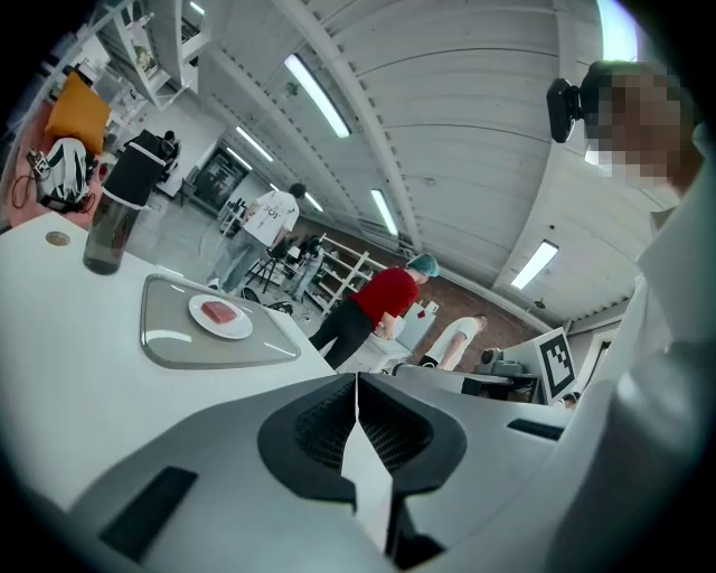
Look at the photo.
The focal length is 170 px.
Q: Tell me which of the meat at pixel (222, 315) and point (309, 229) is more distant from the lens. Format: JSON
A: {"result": "point (309, 229)"}
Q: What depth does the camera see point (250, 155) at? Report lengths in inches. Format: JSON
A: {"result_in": 166.2}
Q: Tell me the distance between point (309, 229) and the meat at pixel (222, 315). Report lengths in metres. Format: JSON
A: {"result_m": 6.052}
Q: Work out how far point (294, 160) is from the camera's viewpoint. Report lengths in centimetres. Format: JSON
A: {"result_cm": 383.1}
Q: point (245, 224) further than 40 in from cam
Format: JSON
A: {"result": true}
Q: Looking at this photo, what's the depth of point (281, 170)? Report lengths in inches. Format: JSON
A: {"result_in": 183.2}
